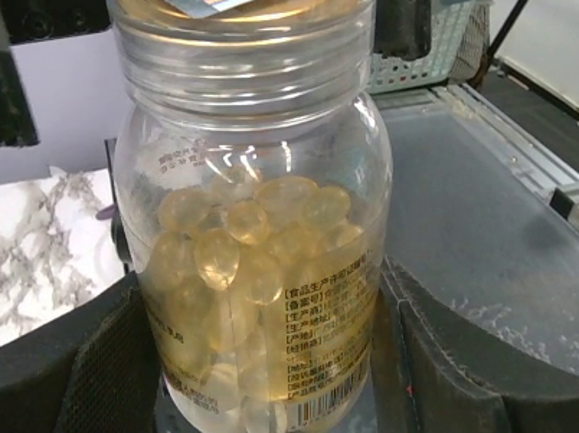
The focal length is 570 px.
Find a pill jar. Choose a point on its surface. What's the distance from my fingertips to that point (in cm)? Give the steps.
Where the fingertips would meet: at (268, 269), depth ≈ 14.9 cm
Pill jar: at (251, 166), depth ≈ 8.4 cm
Ahead = object depth − fingertip depth = 8.4 − 14.9 = -6.5 cm
Right of the fingertips ≈ 0.1 cm
Down from the fingertips ≈ -2.3 cm
Total distance = √(ahead² + right² + down²) = √((-6.5)² + 0.1² + (-2.3)²) = 6.9 cm
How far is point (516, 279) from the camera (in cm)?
59.5
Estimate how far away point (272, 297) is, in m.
0.094
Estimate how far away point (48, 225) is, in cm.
63.1
